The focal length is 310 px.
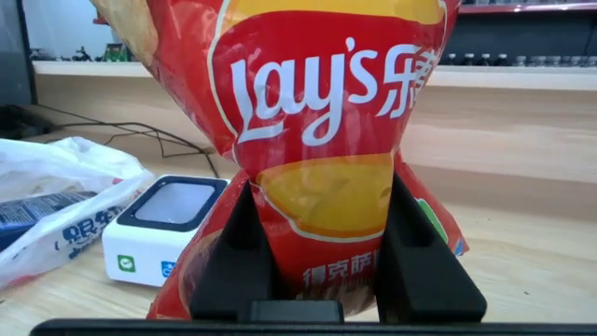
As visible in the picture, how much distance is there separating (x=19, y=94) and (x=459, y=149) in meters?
0.889

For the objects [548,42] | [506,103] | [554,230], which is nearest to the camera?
[554,230]

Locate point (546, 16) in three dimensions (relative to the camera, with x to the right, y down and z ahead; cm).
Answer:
(142.9, -89.4, 175.4)

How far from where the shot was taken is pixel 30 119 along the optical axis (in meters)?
0.840

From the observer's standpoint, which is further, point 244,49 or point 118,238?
point 118,238

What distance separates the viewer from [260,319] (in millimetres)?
60

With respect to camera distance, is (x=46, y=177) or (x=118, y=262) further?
(x=46, y=177)

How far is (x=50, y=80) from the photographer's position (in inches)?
31.02

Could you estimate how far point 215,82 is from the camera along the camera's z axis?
2.60 inches

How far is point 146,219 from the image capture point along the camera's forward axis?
0.998 feet

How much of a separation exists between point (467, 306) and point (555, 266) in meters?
0.360

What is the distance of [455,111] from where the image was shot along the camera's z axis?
0.508 meters

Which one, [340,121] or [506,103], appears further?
[506,103]

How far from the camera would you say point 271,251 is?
7.8cm

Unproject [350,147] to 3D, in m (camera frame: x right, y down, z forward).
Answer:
(0.011, -0.005, 0.067)

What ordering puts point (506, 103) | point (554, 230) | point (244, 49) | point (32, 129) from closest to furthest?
point (244, 49), point (554, 230), point (506, 103), point (32, 129)

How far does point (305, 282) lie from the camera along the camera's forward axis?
7.9 cm

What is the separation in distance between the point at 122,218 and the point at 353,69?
315 mm

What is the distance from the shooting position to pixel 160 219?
0.997 feet

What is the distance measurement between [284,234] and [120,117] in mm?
843

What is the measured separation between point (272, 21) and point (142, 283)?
310mm

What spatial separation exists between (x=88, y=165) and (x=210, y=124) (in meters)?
0.511

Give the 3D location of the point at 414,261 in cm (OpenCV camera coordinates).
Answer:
(2.8, 2.2, 7.4)
